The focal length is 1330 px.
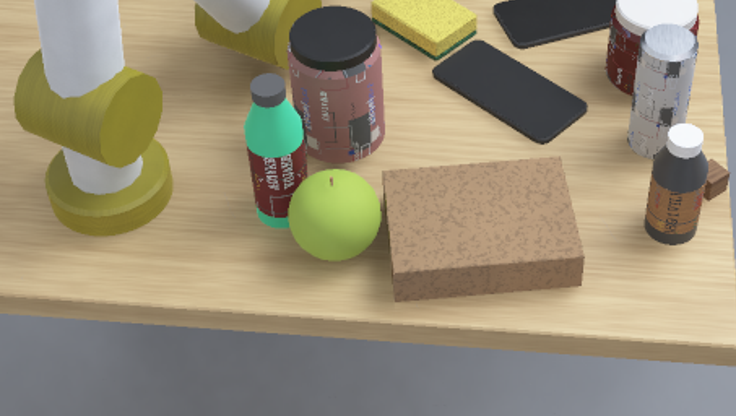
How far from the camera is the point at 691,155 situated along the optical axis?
3.737 ft

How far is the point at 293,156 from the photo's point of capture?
3.895ft

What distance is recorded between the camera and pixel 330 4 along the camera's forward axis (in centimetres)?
147.3

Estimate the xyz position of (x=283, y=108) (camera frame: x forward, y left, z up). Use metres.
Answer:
(1.160, 0.073, 0.087)

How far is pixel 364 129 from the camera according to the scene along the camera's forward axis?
1.272 metres

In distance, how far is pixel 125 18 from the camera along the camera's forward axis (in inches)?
57.88

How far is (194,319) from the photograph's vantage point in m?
1.200

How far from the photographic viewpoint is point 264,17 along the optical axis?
130.1 cm

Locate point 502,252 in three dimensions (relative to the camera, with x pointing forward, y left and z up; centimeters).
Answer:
(116.0, -11.8, -3.9)

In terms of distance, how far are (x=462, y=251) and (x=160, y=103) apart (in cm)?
30.6

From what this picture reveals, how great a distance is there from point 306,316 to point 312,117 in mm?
198

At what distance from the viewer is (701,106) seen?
4.378 feet

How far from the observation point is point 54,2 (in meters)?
1.098

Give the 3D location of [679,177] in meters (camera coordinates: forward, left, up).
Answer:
(1.150, -0.272, 0.026)
